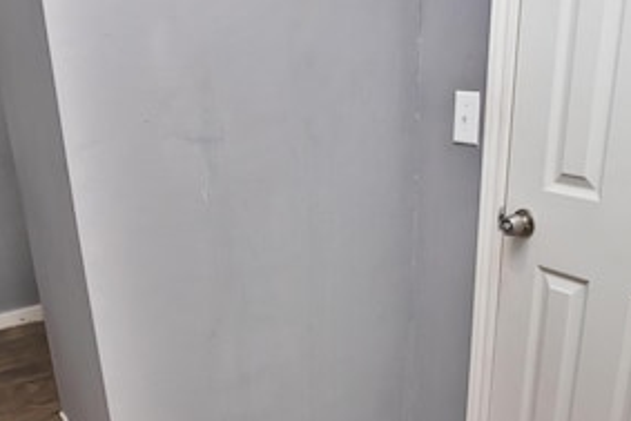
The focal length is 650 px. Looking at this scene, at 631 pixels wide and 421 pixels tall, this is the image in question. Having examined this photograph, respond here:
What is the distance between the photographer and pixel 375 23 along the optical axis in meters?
1.70

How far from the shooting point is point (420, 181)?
72.5 inches

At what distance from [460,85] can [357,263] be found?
532mm

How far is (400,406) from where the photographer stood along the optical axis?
6.55ft

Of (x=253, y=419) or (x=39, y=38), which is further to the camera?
(x=253, y=419)

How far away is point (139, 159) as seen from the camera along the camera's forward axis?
4.75 ft

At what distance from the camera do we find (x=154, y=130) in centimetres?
145

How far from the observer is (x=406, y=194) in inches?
73.1

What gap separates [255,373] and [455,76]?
912 mm

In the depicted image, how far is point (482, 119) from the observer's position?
1.60 metres

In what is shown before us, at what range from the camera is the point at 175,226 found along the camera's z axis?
1.51 metres

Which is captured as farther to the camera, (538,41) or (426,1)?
(426,1)

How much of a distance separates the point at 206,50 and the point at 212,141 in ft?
0.63

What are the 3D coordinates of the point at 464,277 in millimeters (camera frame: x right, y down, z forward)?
(401, 184, 1726)

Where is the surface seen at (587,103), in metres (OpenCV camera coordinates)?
(0.55, -0.21, 1.35)

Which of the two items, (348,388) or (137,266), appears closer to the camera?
(137,266)

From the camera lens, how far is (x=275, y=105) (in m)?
1.59

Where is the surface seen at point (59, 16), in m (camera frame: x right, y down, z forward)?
(-0.48, -0.36, 1.33)

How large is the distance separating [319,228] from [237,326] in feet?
1.09

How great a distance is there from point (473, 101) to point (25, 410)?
200 centimetres

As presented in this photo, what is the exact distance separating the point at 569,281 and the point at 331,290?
2.07 feet
